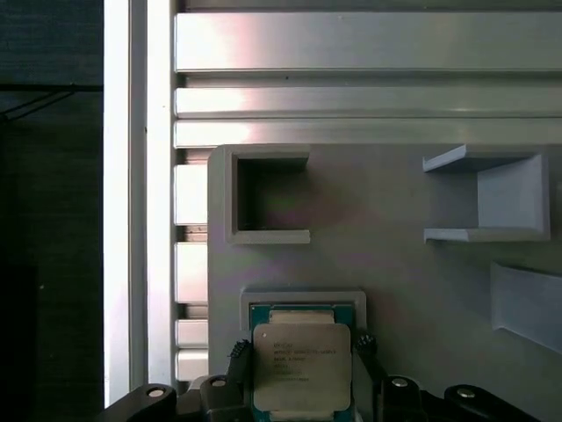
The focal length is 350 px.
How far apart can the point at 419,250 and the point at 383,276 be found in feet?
0.073

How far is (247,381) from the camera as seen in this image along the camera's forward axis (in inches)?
5.26

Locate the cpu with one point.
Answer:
(299,369)

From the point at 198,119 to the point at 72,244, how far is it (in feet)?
3.338

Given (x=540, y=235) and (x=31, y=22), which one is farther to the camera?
(x=31, y=22)

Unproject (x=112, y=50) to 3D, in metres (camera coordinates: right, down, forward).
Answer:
(-0.087, -0.086, 0.180)

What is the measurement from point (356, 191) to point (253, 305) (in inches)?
2.95

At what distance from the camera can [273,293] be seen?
0.528 ft

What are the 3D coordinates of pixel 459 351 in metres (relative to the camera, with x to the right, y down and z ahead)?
(0.090, 0.068, 0.172)

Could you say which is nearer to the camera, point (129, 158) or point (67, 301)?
point (129, 158)

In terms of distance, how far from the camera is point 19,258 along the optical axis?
3.329 ft

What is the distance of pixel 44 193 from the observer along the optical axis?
1.020m

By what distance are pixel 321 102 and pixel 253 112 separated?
0.036m

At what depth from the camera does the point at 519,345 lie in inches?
6.80

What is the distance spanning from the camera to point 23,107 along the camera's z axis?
925 mm

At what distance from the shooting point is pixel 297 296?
162mm

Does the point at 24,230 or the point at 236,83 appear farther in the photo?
the point at 24,230

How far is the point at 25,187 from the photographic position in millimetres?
1020
